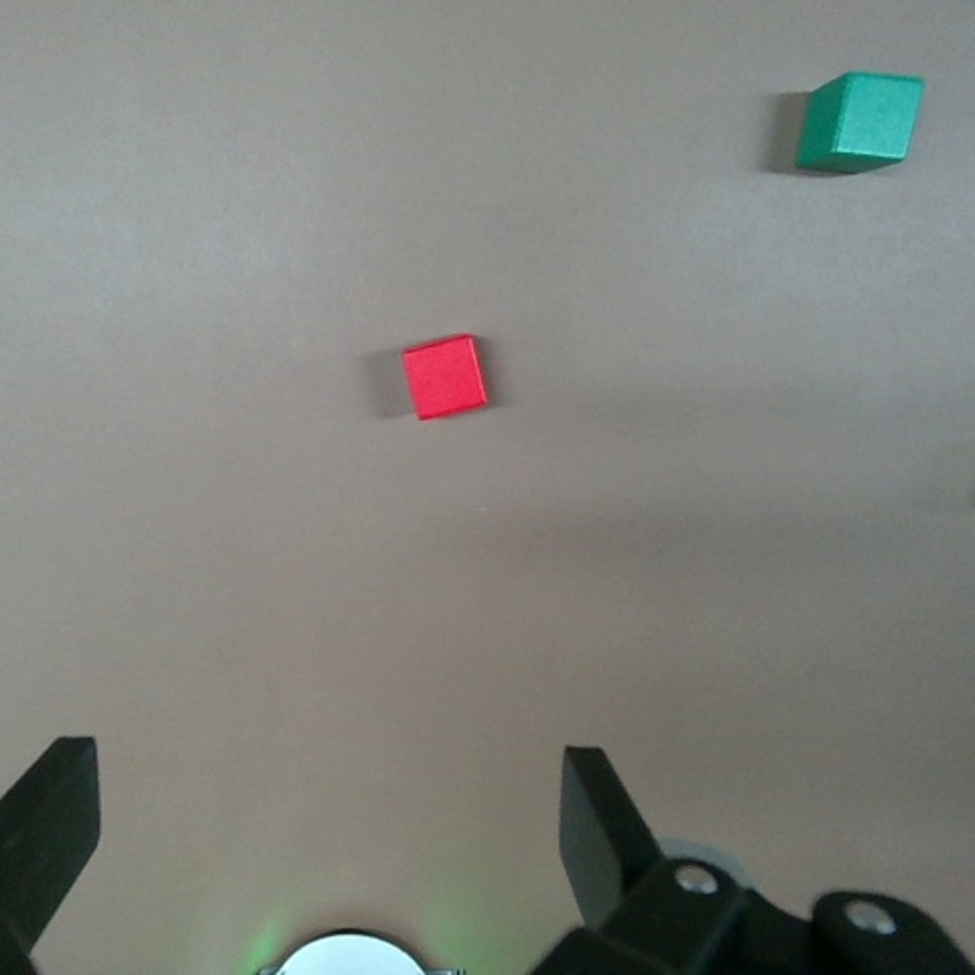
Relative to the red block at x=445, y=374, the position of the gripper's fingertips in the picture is lower.
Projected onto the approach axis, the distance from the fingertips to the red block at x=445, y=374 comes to 39.3 centimetres.
